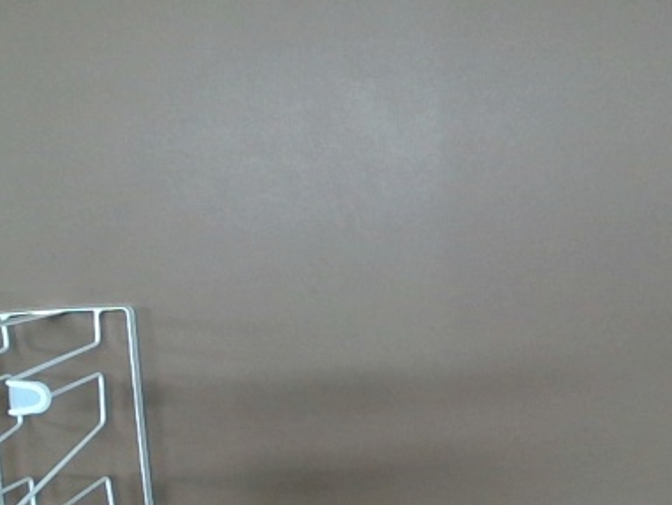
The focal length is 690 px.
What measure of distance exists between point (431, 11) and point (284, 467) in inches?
14.95

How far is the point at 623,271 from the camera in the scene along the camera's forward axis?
0.54 meters

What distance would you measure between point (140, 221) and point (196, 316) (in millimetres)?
88

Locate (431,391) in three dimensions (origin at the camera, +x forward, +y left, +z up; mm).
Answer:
(548, -78, -113)

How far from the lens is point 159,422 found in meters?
0.55

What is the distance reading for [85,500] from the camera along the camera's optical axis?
0.56 metres

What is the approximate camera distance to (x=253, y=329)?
0.55 meters

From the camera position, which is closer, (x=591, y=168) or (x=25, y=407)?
(x=25, y=407)

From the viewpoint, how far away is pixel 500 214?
1.789 feet

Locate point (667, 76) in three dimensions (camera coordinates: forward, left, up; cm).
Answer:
(54.1, -25.7, 13.5)

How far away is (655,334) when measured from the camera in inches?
21.39

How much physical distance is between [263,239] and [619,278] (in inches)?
11.27

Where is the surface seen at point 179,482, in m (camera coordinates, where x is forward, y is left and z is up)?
(0.555, 0.131, -0.192)

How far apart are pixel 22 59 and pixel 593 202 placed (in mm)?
463

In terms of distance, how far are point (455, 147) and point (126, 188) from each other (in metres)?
0.26

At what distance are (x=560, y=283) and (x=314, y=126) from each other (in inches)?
9.09

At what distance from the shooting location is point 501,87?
0.54 meters

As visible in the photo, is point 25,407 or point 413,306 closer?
point 25,407

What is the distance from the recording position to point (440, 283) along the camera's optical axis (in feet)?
1.79

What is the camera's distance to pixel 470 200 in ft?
1.79
